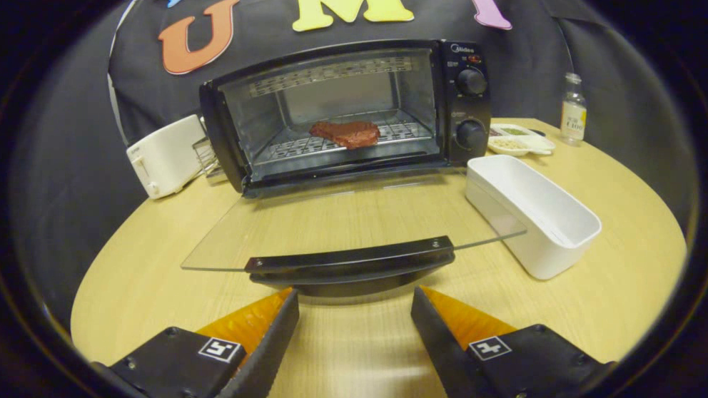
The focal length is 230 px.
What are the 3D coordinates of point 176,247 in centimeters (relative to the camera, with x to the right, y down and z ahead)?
(-24.0, 7.3, 23.4)

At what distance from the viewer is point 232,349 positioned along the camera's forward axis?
2.39 inches

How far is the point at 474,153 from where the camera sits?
0.247 meters

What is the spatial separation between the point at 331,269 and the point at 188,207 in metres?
0.359

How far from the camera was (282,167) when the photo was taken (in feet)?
0.960

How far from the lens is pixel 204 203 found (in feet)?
1.098

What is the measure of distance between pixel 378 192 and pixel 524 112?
0.735 metres

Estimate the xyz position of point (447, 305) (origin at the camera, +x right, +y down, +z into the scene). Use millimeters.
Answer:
(52, 68, 108)

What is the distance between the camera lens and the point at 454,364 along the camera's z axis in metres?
0.060

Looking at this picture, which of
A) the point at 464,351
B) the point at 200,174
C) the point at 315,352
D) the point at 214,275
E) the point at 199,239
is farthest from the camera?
the point at 200,174

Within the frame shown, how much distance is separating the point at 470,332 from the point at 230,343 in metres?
0.106

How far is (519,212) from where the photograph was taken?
5.61 inches

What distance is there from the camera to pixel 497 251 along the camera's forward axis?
0.168 meters

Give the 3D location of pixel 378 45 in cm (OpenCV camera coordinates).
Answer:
(2.5, -18.7, 18.9)

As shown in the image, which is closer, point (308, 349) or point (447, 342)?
point (447, 342)

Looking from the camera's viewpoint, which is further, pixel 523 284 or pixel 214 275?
pixel 214 275

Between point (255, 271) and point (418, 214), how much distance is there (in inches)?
6.62

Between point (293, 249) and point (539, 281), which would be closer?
point (539, 281)

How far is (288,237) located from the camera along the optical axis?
0.739ft

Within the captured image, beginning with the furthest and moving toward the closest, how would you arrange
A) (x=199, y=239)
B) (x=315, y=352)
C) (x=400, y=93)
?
(x=400, y=93)
(x=199, y=239)
(x=315, y=352)

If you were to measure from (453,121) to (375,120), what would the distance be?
0.679 feet

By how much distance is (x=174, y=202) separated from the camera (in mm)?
370

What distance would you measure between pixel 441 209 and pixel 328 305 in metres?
0.158
